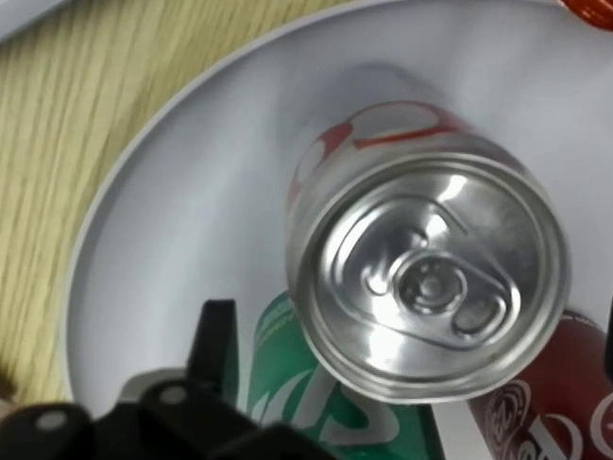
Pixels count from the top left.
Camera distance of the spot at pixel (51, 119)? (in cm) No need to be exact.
23 cm
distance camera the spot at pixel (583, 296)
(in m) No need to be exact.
0.25 m
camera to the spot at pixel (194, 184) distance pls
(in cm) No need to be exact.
23 cm
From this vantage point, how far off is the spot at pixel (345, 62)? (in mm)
216 mm
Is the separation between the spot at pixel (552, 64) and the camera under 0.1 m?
No
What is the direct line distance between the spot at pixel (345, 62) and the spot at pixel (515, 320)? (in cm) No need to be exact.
11 cm
